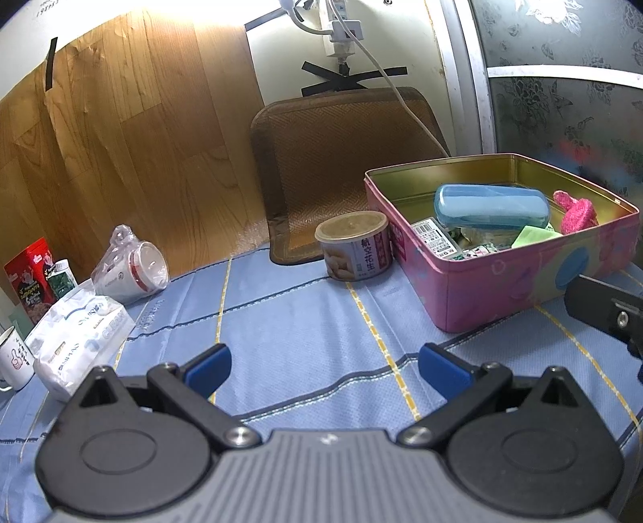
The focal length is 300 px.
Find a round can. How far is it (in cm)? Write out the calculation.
Position in the image: (353, 245)
Opposite edges: (322, 253), (389, 239)
Size in the image = √((389 − 322)² + (253 − 239)²) = 68 px
True size ≈ 7.5 cm
Distance = focal length × true size / size in the image = 300 × 7.5 / 68 = 33.1 cm
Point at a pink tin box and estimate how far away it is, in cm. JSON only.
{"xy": [494, 281], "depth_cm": 20.9}
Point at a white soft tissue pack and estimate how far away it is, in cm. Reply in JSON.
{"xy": [76, 337], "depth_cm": 26.3}
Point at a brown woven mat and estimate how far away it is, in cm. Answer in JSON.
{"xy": [345, 160], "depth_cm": 49.5}
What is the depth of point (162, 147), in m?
0.43
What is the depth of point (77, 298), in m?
0.29
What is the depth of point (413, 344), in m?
0.23
